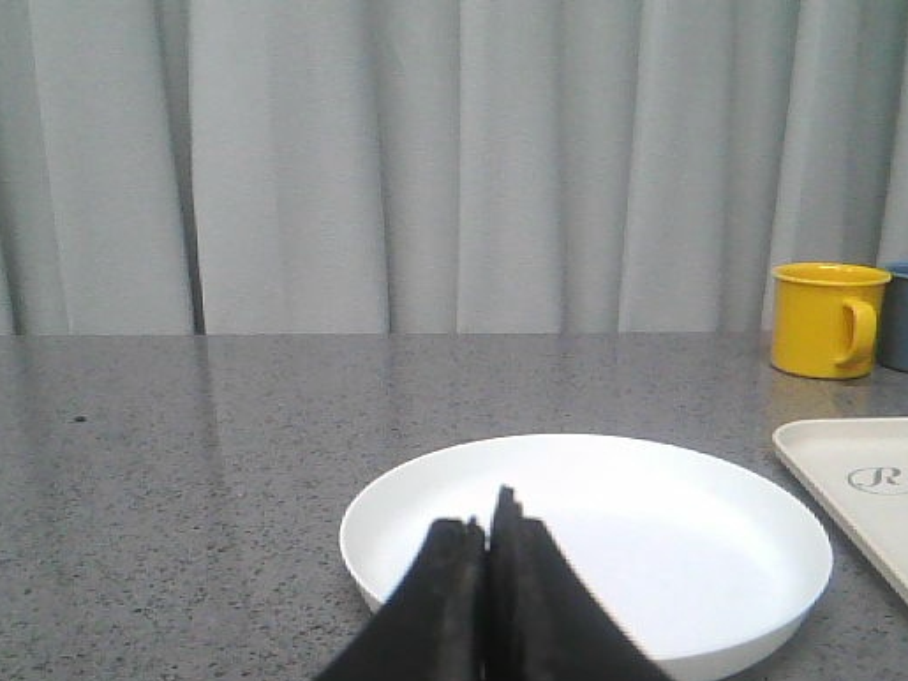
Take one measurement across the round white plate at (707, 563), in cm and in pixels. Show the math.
Real size: about 18.3 cm
Edges: (365, 487), (815, 599)
Apparent size = sqrt((815 - 365)^2 + (599 - 487)^2) = 464 px
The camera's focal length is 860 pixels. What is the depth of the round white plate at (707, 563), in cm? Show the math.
Depth = focal length * real size / apparent size = 860 * 18.3 / 464 = 33.9 cm
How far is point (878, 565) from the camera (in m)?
0.327
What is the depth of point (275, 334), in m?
0.722
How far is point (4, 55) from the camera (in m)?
0.667
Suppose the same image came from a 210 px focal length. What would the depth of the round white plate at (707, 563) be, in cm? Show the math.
Depth = focal length * real size / apparent size = 210 * 18.3 / 464 = 8.3 cm
